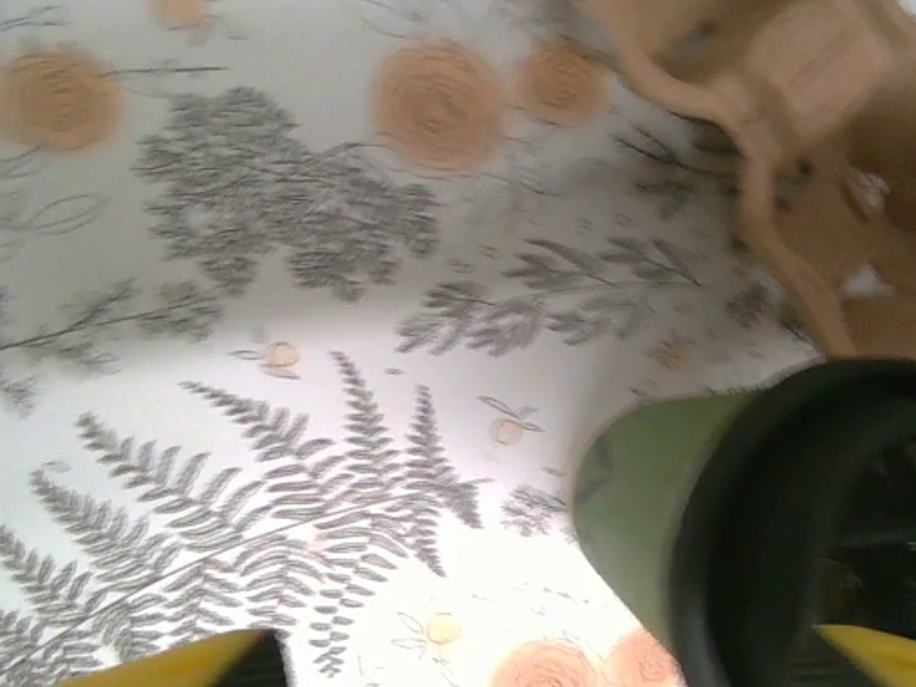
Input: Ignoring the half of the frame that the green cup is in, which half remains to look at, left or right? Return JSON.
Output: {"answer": "left"}
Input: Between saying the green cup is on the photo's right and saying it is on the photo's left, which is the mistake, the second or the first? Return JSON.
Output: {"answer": "the second"}
